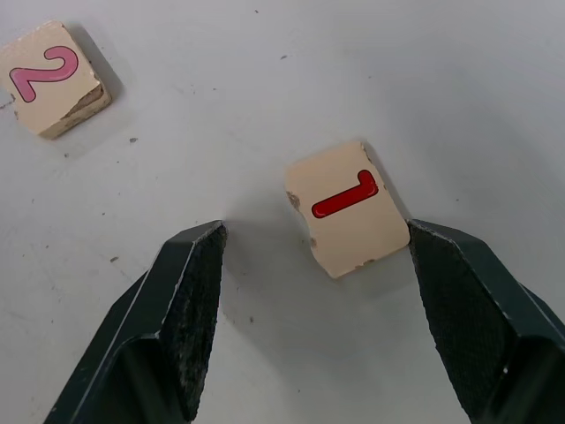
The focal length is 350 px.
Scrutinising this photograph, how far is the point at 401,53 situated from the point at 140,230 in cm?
10.3

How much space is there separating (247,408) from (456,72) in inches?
4.86

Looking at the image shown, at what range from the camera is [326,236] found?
0.101 m

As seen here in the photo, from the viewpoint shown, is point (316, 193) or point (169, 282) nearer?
point (169, 282)

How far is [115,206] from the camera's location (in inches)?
4.19

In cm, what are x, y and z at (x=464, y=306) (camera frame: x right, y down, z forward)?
(3.8, 1.9, 7.0)

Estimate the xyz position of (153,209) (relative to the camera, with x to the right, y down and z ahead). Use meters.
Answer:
(-0.038, -0.001, 0.106)

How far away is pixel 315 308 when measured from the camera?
9.9 cm

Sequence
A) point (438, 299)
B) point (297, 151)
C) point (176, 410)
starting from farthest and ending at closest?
1. point (297, 151)
2. point (438, 299)
3. point (176, 410)

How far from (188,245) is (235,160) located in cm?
3.9

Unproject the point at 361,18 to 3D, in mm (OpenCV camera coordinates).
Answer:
(29, -68, 121)

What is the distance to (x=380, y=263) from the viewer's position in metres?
0.101

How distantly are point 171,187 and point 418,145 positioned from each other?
7.9 cm

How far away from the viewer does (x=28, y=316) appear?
9.9cm

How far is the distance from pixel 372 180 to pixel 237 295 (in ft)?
0.171

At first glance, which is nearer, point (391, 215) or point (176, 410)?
point (176, 410)

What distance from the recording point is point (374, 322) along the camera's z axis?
0.097 meters

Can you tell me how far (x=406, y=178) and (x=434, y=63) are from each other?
0.143 feet

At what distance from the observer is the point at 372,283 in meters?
0.100

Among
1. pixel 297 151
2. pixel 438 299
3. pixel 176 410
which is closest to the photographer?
pixel 176 410

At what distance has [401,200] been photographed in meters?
0.106

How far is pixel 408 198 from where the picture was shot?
0.348 ft
